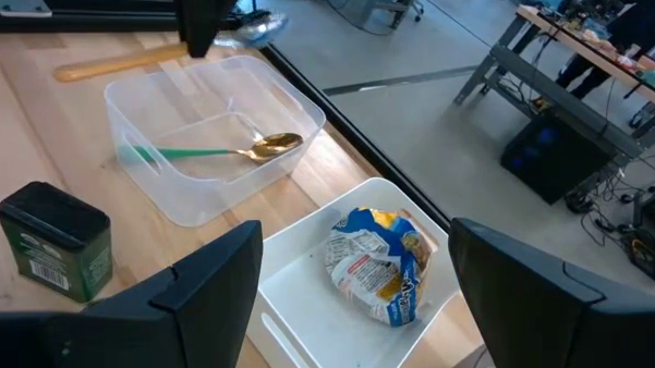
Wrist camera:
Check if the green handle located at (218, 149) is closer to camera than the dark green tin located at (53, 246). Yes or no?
no

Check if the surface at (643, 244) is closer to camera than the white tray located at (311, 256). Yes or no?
no

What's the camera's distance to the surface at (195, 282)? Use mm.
67

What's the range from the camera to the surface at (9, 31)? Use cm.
42.0

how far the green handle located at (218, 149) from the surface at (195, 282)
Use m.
0.384

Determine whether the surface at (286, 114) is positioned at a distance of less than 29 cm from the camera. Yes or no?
no

